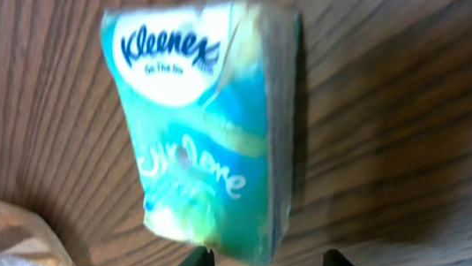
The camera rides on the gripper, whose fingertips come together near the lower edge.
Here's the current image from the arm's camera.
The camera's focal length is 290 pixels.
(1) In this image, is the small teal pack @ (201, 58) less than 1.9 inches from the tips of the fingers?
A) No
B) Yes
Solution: A) No
